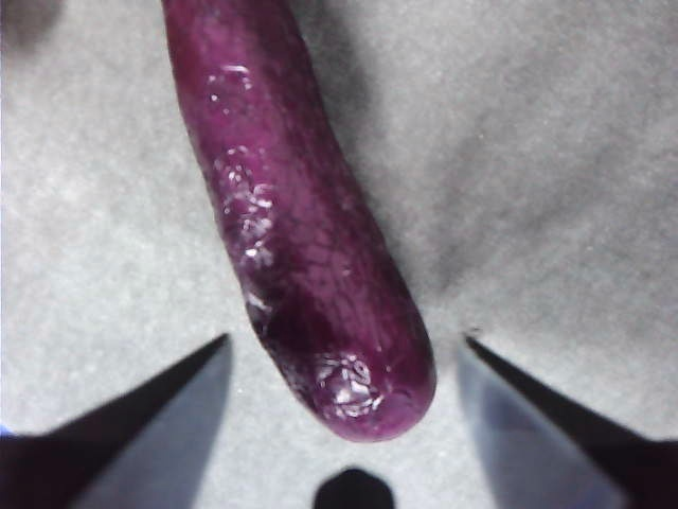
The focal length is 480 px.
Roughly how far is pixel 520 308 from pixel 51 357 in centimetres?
17.8

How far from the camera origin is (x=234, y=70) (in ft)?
0.385

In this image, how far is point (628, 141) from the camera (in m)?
0.129

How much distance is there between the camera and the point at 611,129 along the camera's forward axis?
0.129 meters

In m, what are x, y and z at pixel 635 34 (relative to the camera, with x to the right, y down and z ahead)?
(0.074, -0.056, 0.123)

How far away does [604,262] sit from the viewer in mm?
138

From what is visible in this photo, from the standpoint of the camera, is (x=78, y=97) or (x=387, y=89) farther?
(x=78, y=97)

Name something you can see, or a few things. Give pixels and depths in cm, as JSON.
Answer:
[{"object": "dark-purple eggplant", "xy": [297, 232], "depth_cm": 11.9}]

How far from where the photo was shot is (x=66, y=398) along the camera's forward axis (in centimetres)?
19.5

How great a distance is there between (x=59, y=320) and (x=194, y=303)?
5.9cm

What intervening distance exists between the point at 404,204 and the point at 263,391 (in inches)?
3.38

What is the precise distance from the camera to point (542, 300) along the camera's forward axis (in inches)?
5.70

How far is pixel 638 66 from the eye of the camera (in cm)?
12.4

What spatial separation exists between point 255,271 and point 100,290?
0.285 ft

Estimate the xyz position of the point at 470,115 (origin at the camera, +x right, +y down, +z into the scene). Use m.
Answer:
(0.035, -0.039, 0.136)

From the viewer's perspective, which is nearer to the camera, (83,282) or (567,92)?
(567,92)

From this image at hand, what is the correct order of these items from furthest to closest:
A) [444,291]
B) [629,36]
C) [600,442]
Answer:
[444,291] → [629,36] → [600,442]

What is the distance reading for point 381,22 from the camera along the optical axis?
5.30 inches
